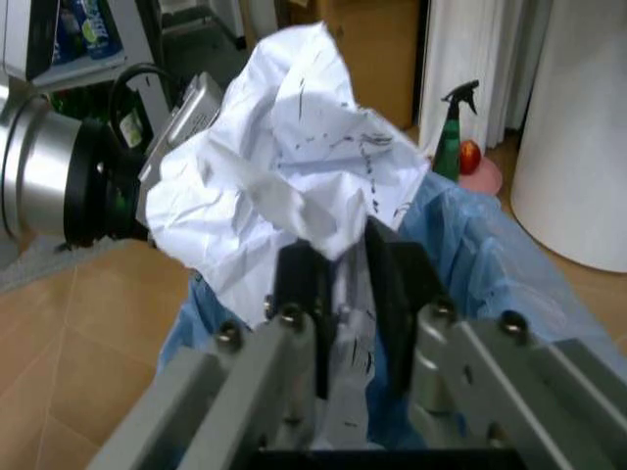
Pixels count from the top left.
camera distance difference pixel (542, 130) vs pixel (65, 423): 9 cm
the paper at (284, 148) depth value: 13 cm
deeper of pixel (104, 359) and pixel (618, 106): pixel (104, 359)
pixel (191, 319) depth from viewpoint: 22 cm
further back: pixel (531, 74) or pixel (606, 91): pixel (531, 74)
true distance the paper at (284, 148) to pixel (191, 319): 13 cm
